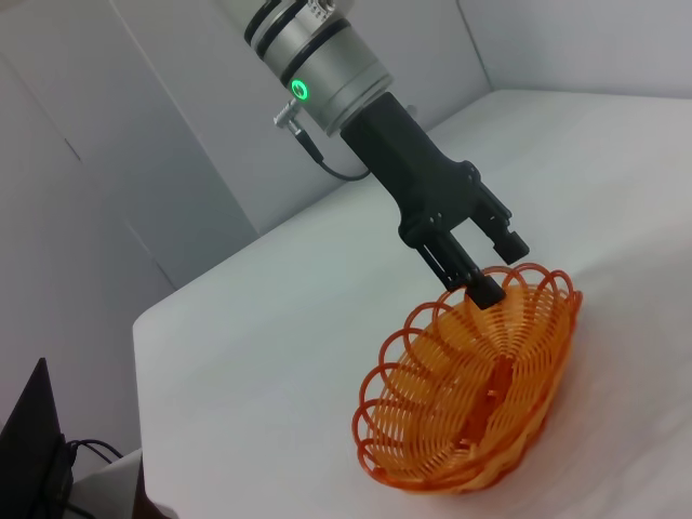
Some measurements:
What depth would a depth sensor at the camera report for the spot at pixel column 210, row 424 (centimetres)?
57 centimeters
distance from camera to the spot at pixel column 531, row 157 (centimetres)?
71 centimeters
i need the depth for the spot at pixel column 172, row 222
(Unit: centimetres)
120 centimeters
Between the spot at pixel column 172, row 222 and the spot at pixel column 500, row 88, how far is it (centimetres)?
62 centimeters
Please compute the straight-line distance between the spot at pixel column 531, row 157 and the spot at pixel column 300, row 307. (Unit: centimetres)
30 centimeters
